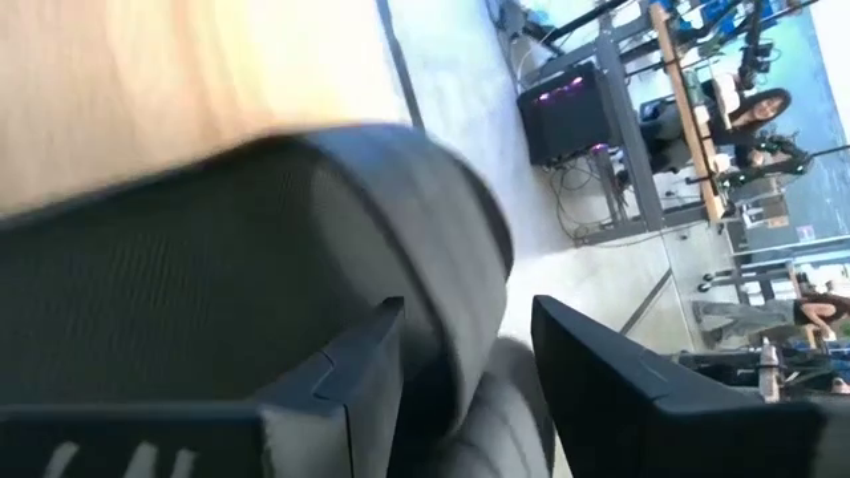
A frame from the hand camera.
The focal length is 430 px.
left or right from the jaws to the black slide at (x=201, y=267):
Left
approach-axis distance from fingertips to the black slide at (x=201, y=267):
18 millimeters
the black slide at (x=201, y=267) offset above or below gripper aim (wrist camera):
Up 5 millimeters
